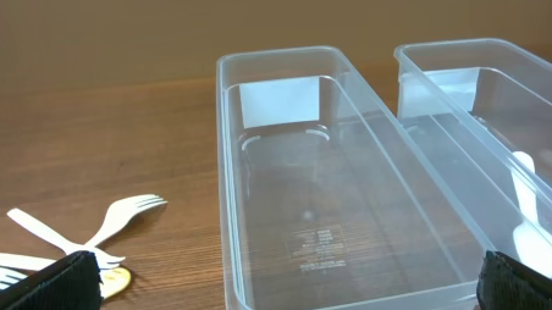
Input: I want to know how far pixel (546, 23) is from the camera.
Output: 63.9 cm
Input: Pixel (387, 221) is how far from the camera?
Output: 33.6 cm
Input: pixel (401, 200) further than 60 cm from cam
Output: no
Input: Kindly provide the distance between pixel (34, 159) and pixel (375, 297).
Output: 39.0 cm
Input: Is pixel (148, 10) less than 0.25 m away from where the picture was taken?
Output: no
